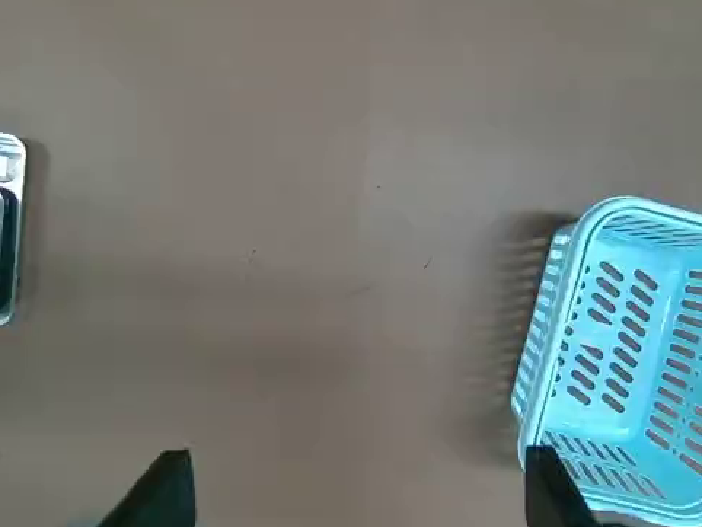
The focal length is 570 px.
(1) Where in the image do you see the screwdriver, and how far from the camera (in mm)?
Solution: This image doesn't seem to have a screwdriver in it.
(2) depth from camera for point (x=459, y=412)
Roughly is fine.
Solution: 637 millimetres
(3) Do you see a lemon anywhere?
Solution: No
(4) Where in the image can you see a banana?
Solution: I don't see a banana.
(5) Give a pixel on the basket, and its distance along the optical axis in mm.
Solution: (x=663, y=354), 607 millimetres
